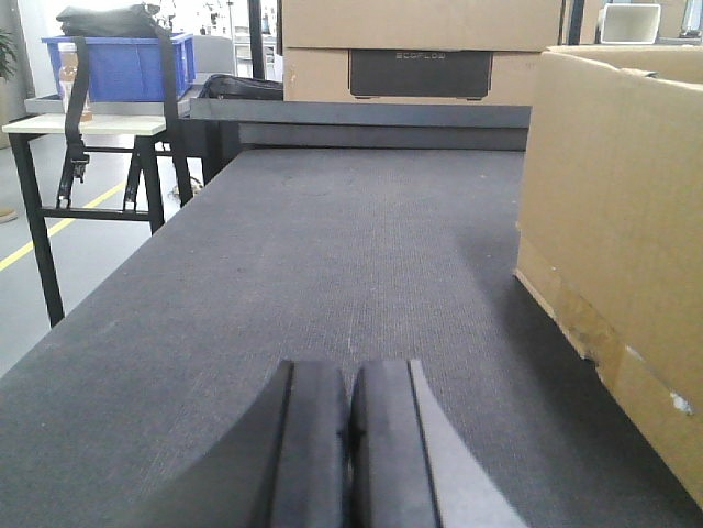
I'd like the distance from the camera to the surface at <369, 504>.
[a] 4 cm
[b] 7 cm
[b]
Compare the surface at <628, 241> with the surface at <189, 378>: which one is closer to the camera?
[a] the surface at <189, 378>
[b] the surface at <628, 241>
[b]
From the camera's point of view, which is nearer: the conveyor at <330, 242> or the white table at <88, 123>?
[a] the conveyor
[b] the white table
[a]
Which is further off, the carton at <626, 209> or the surface at <322, 417>?
[a] the carton at <626, 209>
[b] the surface at <322, 417>
[a]
If you measured from the camera, would the blue bin at <115, 66> or the surface at <557, 25> be closer?
[a] the blue bin at <115, 66>
[b] the surface at <557, 25>
[b]
Compute the depth of the surface at <287, 297> in camera coordinates.
[a] 48 cm
[b] 26 cm
[c] 90 cm
[a]
Is the surface at <287, 268> at less than 40 cm from the camera?
[a] Yes
[b] No
[b]
